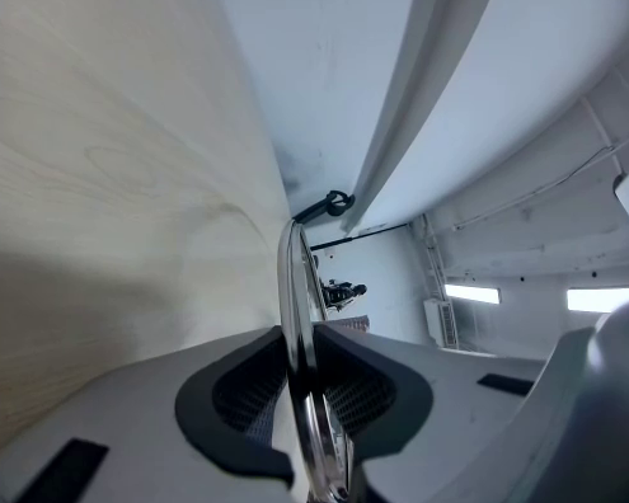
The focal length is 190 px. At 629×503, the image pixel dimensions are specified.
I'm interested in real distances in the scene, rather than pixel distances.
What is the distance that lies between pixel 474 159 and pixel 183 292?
2159 mm

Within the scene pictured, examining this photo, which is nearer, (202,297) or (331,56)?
(202,297)

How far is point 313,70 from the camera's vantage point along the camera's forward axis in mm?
530

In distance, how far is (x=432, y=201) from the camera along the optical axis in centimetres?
259.4

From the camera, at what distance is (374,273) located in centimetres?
412.5

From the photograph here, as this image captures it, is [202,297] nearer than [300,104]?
Yes

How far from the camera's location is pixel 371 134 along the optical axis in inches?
40.11

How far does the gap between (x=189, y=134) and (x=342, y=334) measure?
0.609ft

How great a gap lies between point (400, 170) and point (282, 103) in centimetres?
98.7

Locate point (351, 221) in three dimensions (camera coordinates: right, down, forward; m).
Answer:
(0.583, -0.466, 2.967)

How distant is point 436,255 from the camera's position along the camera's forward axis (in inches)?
137.51

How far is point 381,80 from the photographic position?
624 mm

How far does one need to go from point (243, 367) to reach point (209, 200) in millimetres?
136

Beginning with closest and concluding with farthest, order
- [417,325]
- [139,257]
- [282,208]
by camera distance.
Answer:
[139,257], [282,208], [417,325]

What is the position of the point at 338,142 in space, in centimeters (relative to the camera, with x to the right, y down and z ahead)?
(15.3, -65.6, 104.6)

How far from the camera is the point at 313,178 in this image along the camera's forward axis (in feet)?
4.721

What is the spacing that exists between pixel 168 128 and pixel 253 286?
0.591 feet

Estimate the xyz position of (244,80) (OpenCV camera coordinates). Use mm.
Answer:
(-188, -464, 382)

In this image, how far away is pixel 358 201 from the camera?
7.469 feet

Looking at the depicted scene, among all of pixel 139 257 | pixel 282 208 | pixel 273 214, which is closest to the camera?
pixel 139 257

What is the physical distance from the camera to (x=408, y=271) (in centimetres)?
411.6

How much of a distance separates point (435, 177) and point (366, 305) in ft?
10.244

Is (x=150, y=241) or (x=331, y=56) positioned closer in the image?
(x=150, y=241)
